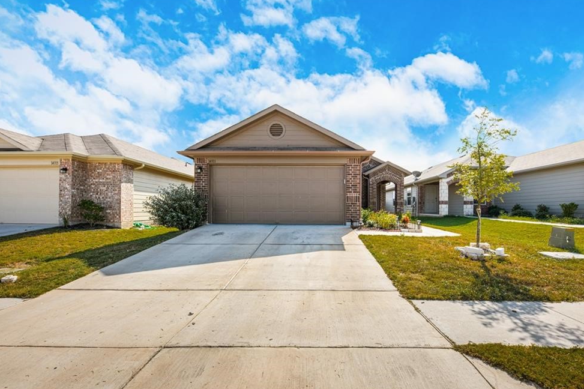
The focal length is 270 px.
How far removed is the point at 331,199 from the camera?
1112 cm

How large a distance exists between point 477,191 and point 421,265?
2.44 metres

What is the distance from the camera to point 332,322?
358 cm

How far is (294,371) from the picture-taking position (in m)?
2.60

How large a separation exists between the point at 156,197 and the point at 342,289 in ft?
29.9

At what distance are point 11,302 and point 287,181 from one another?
8.39 metres

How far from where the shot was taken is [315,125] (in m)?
11.5

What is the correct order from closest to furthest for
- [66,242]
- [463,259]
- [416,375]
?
[416,375], [463,259], [66,242]

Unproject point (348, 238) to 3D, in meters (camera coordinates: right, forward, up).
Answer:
(1.83, 8.82, -1.41)

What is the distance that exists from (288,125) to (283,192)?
2.95m

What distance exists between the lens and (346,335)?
325 centimetres

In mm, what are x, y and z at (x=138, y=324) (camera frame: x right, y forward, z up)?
(-1989, 3566, -1691)

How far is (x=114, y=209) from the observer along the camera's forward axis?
507 inches

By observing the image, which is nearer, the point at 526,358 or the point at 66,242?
the point at 526,358

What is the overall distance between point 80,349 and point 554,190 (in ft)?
70.3

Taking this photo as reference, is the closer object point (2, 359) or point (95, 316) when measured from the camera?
point (2, 359)

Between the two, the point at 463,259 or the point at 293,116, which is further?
the point at 293,116

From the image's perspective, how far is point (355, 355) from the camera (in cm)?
285

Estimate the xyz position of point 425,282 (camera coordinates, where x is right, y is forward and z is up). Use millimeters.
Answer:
(2499, 5039, -1640)

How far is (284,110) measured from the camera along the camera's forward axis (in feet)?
38.2

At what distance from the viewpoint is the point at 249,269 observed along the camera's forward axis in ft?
19.5

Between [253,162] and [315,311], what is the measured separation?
8130mm

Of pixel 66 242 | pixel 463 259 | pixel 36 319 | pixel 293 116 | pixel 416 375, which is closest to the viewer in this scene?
pixel 416 375
